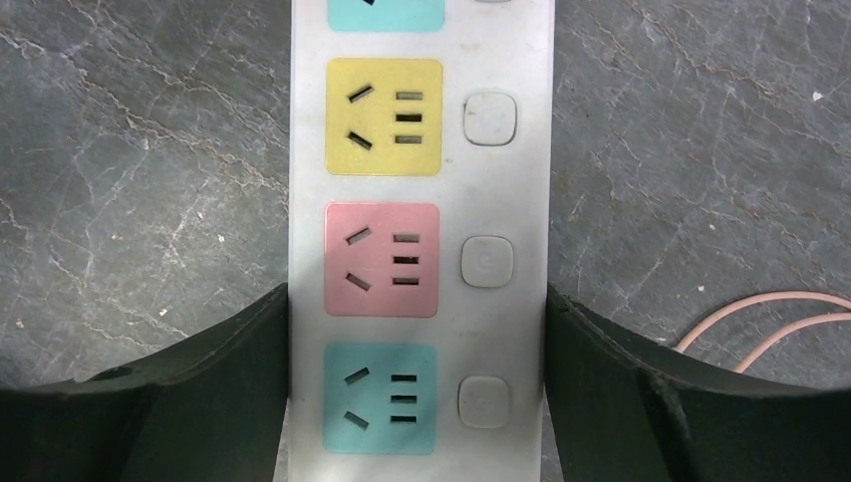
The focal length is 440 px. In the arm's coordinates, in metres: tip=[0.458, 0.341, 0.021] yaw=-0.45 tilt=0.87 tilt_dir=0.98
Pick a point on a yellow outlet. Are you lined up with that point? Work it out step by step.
Yellow outlet: pixel (385, 90)
Spot straight below the gripper: (418, 291)
Offset right in the picture: about -0.014 m
Offset up in the picture: about 0.061 m
Picture right, in the arm's axes = (cos(yaw), sin(yaw)) = (cos(-0.45), sin(-0.45)) = (0.900, -0.435)
Picture up, in the arm's axes = (-sin(yaw), cos(yaw)) = (0.435, 0.900)
Move = offset right * picture right + offset up * picture up = -0.014 * (0.900, -0.435) + 0.061 * (0.435, 0.900) = (0.014, 0.061) m
Goal = tip + move = (0.458, 0.341) + (0.014, 0.061) = (0.472, 0.402) m
Length of the move = sqrt(0.014^2 + 0.061^2) = 0.063 m
Lined up (within 0.02 m)? 0.063 >= 0.02, so no
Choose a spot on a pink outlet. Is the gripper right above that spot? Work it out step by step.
Pink outlet: pixel (382, 236)
Spot straight below the gripper: (418, 291)
Offset right in the picture: about -0.015 m
Offset up in the picture: about 0.019 m
Picture right, in the arm's axes = (cos(yaw), sin(yaw)) = (cos(-0.45), sin(-0.45)) = (0.900, -0.435)
Picture up, in the arm's axes = (-sin(yaw), cos(yaw)) = (0.435, 0.900)
Move = offset right * picture right + offset up * picture up = -0.015 * (0.900, -0.435) + 0.019 * (0.435, 0.900) = (-0.005, 0.024) m
Goal = tip + move = (0.458, 0.341) + (-0.005, 0.024) = (0.453, 0.365) m
Length of the move = sqrt((-0.005)^2 + 0.024^2) = 0.025 m
Lined up (within 0.02 m)? 0.025 >= 0.02, so no
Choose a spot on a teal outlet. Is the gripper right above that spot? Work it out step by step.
Teal outlet: pixel (379, 414)
Spot straight below the gripper: (418, 291)
Offset right in the picture: about -0.015 m
Offset up in the picture: about -0.035 m
Picture right, in the arm's axes = (cos(yaw), sin(yaw)) = (cos(-0.45), sin(-0.45)) = (0.900, -0.435)
Picture up, in the arm's axes = (-sin(yaw), cos(yaw)) = (0.435, 0.900)
Move = offset right * picture right + offset up * picture up = -0.015 * (0.900, -0.435) + (-0.035) * (0.435, 0.900) = (-0.029, -0.025) m
Goal = tip + move = (0.458, 0.341) + (-0.029, -0.025) = (0.429, 0.316) m
Length of the move = sqrt((-0.029)^2 + (-0.025)^2) = 0.038 m
Lined up (within 0.02 m)? 0.038 >= 0.02, so no
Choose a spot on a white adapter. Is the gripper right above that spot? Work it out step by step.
White adapter: pixel (420, 95)
Spot straight below the gripper: (418, 291)
Offset right in the picture: about -0.003 m
Offset up in the picture: about 0.060 m
Picture right, in the arm's axes = (cos(yaw), sin(yaw)) = (cos(-0.45), sin(-0.45)) = (0.900, -0.435)
Picture up, in the arm's axes = (-sin(yaw), cos(yaw)) = (0.435, 0.900)
Move = offset right * picture right + offset up * picture up = -0.003 * (0.900, -0.435) + 0.060 * (0.435, 0.900) = (0.023, 0.055) m
Goal = tip + move = (0.458, 0.341) + (0.023, 0.055) = (0.481, 0.396) m
Length of the move = sqrt(0.023^2 + 0.055^2) = 0.060 m
Lined up (within 0.02 m)? 0.060 >= 0.02, so no
